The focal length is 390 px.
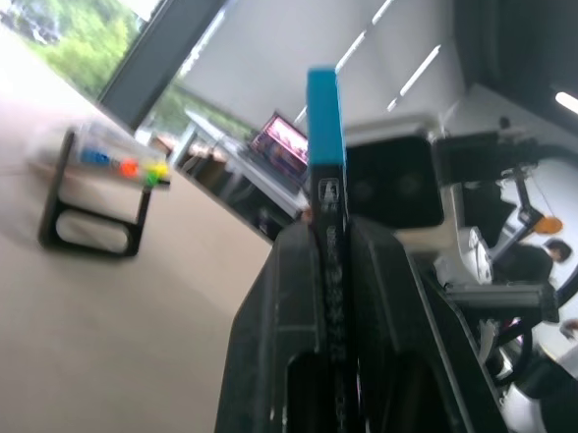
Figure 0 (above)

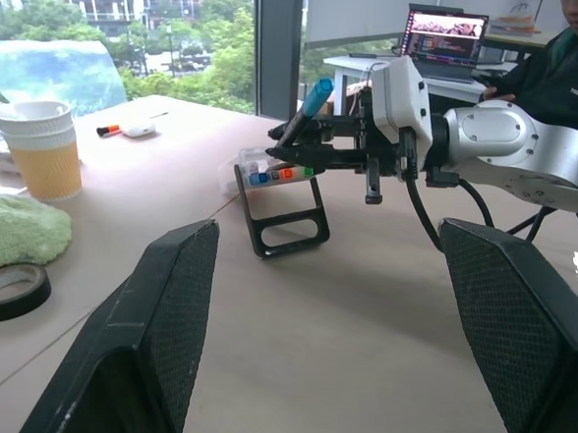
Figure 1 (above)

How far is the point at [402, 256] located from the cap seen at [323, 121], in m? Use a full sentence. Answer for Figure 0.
Going straight from the point at [402, 256] to the cap seen at [323, 121] covers 0.048 meters.

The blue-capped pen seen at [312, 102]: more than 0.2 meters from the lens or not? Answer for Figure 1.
Yes

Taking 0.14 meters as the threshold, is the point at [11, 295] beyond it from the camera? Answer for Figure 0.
Yes

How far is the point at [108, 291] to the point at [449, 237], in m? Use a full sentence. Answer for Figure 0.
The real-world distance between the point at [108, 291] and the point at [449, 237] is approximately 0.252 meters.

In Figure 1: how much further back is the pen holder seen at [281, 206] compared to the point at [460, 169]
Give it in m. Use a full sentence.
The extra depth of the pen holder seen at [281, 206] over the point at [460, 169] is 0.149 meters.

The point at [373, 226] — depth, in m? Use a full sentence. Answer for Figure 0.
The photo places the point at [373, 226] at a depth of 0.087 meters.

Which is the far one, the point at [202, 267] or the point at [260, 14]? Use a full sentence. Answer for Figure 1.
Between the point at [202, 267] and the point at [260, 14], the one lying at greater depth is the point at [260, 14].

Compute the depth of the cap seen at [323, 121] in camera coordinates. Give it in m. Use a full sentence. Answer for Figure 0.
The distance from the camera to the cap seen at [323, 121] is 0.105 meters.

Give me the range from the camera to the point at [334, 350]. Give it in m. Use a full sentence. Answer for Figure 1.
In camera coordinates, the point at [334, 350] has a depth of 0.280 meters.

